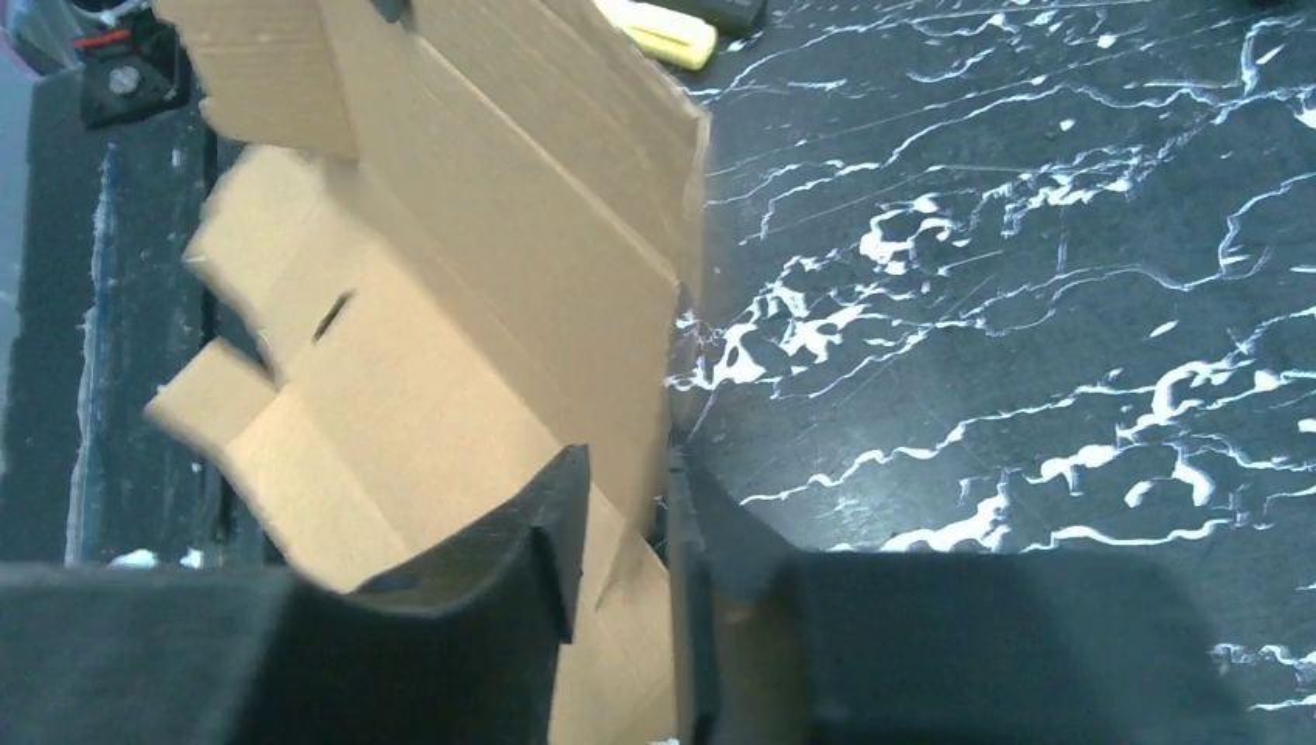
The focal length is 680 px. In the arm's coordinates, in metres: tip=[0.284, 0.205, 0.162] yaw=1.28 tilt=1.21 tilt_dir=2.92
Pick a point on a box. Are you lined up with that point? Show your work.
Box: at (427, 353)
Spot straight below the gripper: (701, 529)
Offset right in the picture ≈ -0.128 m
Offset up in the picture ≈ 0.086 m
Picture right, in the arm's axes = (cos(yaw), sin(yaw)) = (cos(1.28), sin(1.28)) = (0.287, 0.958)
Picture up, in the arm's axes = (-sin(yaw), cos(yaw)) = (-0.958, 0.287)
Move = offset right × picture right + offset up × picture up = -0.128 × (0.287, 0.958) + 0.086 × (-0.958, 0.287) = (-0.119, -0.098) m
Target = tip + move = (0.284, 0.205) + (-0.119, -0.098) = (0.165, 0.107) m
Length of the move = √((-0.119)² + (-0.098)²) = 0.154 m
Lined up (within 0.02 m)? 0.154 ≥ 0.02, so no
